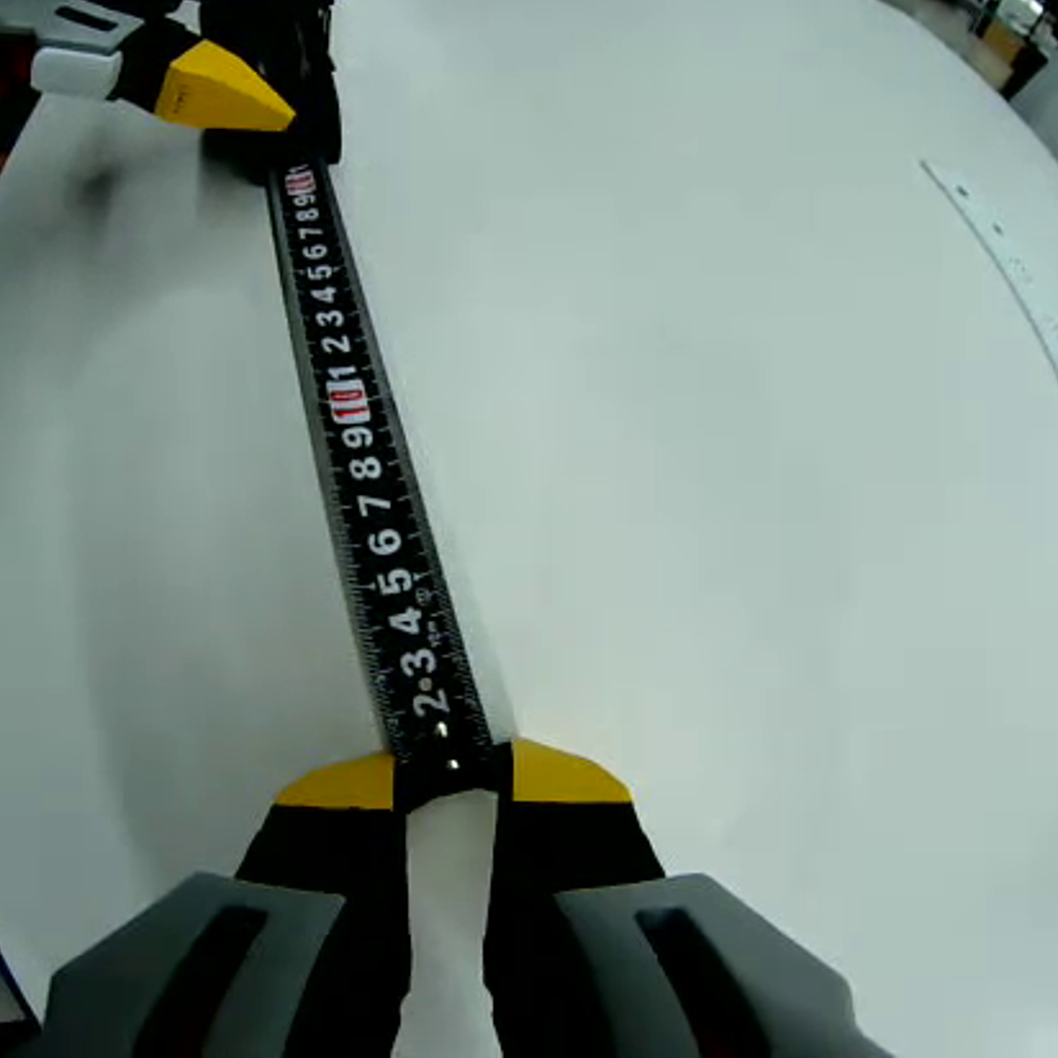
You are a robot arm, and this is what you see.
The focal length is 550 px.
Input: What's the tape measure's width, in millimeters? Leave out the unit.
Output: 21
